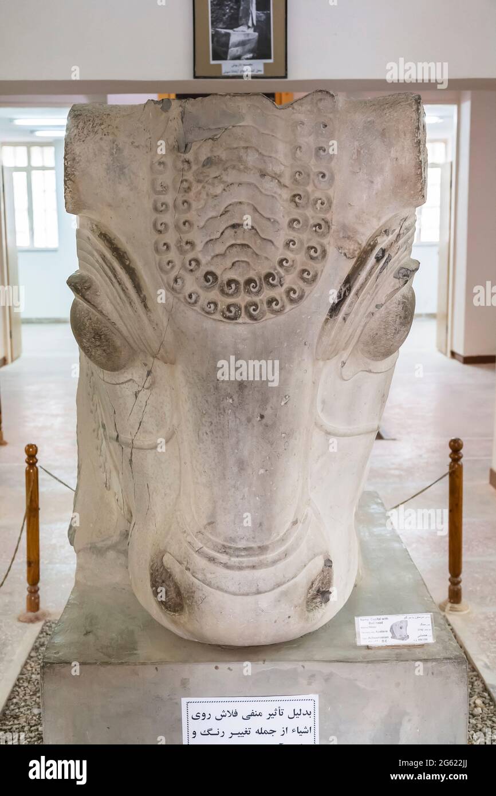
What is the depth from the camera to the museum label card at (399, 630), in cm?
201.2
